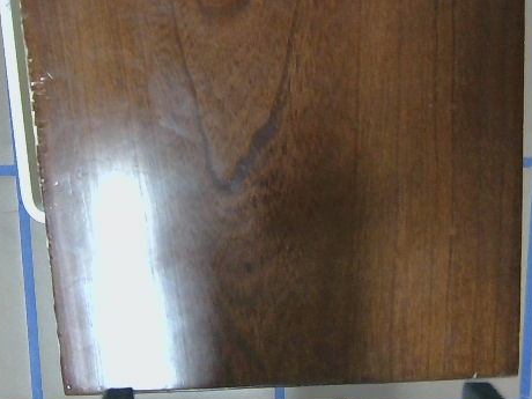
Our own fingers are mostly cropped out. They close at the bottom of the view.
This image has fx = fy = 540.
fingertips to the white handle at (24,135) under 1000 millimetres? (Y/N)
Y

